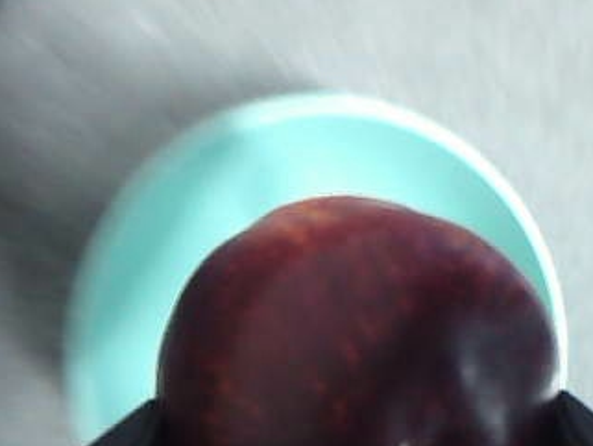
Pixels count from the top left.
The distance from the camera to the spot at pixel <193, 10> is 266 mm.
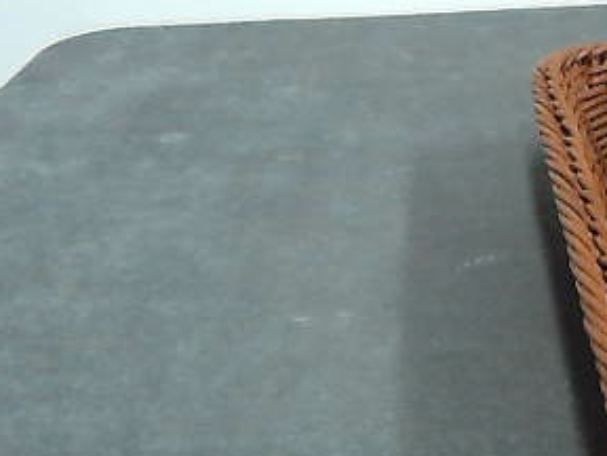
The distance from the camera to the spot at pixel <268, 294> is 393 mm.
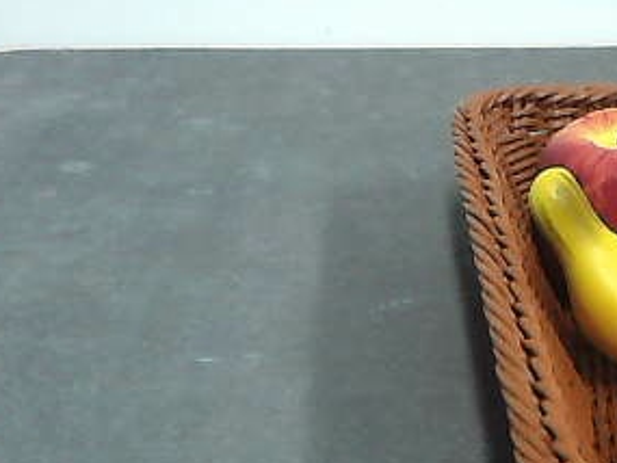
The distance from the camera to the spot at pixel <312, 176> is 520 mm.
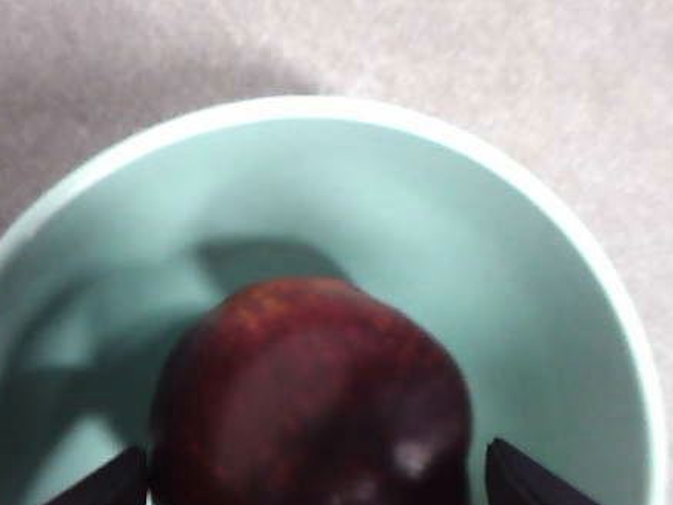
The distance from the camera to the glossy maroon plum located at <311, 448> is 96 mm.
